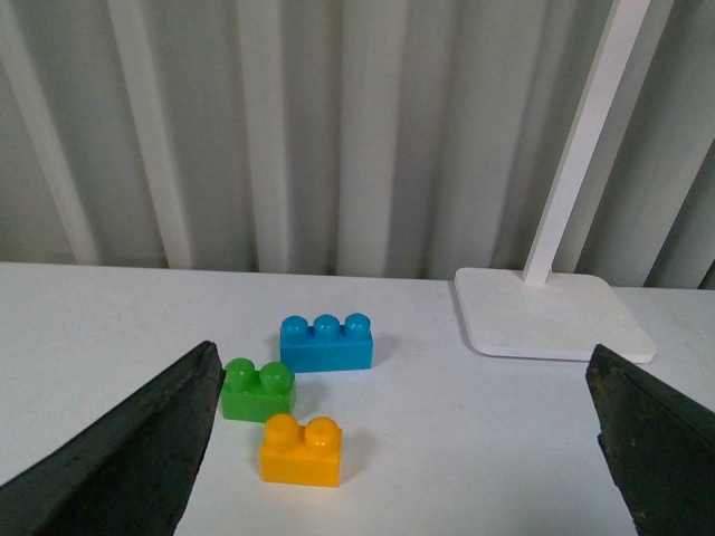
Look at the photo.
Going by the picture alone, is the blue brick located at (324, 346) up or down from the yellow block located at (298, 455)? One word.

Up

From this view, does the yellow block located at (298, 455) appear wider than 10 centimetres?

No

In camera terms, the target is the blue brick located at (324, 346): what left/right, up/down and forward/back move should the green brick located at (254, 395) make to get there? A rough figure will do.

Right by 6 centimetres, up by 3 centimetres, forward by 6 centimetres

